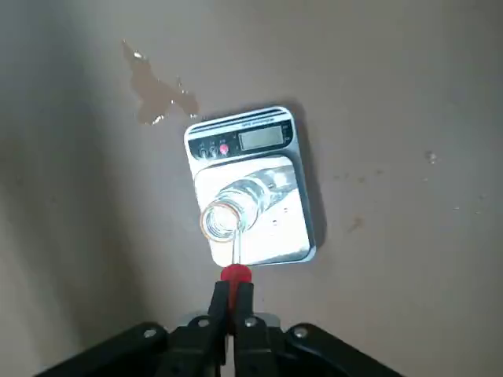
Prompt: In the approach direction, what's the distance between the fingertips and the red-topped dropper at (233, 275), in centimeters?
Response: 0.6

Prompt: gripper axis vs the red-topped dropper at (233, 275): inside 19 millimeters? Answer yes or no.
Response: Yes

